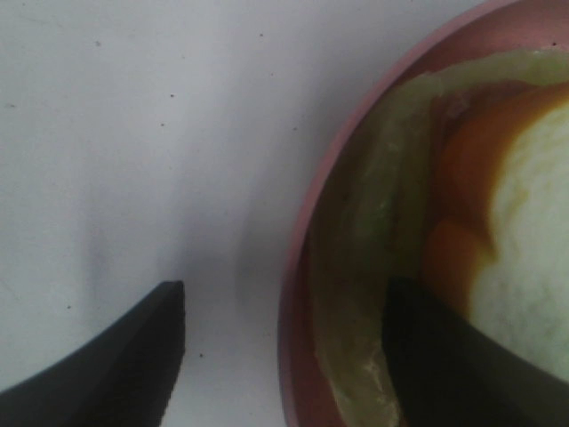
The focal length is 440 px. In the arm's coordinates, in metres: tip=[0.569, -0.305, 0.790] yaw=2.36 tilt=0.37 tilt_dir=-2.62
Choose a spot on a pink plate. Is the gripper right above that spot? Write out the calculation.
Pink plate: pixel (298, 294)
Spot straight below the gripper: (271, 284)
Error right in the image ≈ 0.005 m
Error up in the image ≈ 0.002 m
Image right, in the arm's axes = (cos(yaw), sin(yaw)) = (cos(2.36), sin(2.36)) = (-0.710, 0.704)
Image up, in the arm's axes = (-sin(yaw), cos(yaw)) = (-0.704, -0.710)
Move = error right * image right + error up * image up = 0.005 * (-0.710, 0.704) + 0.002 * (-0.704, -0.710) = (-0.005, 0.002) m
Target = tip + move = (0.569, -0.305) + (-0.005, 0.002) = (0.564, -0.303) m
Length of the move = sqrt((-0.005)^2 + 0.002^2) = 0.005 m
Lined up (within 0.02 m)? 0.005 < 0.02, so yes
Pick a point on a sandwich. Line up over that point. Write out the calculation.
Sandwich: pixel (533, 267)
Spot straight below the gripper: (271, 284)
Error right in the image ≈ 0.057 m
Error up in the image ≈ 0.015 m
Image right, in the arm's axes = (cos(yaw), sin(yaw)) = (cos(2.36), sin(2.36)) = (-0.710, 0.704)
Image up, in the arm's axes = (-sin(yaw), cos(yaw)) = (-0.704, -0.710)
Move = error right * image right + error up * image up = 0.057 * (-0.710, 0.704) + 0.015 * (-0.704, -0.710) = (-0.051, 0.029) m
Target = tip + move = (0.569, -0.305) + (-0.051, 0.029) = (0.518, -0.276) m
Length of the move = sqrt((-0.051)^2 + 0.029^2) = 0.059 m
Lined up already (within 0.02 m)? 0.059 >= 0.02, so no
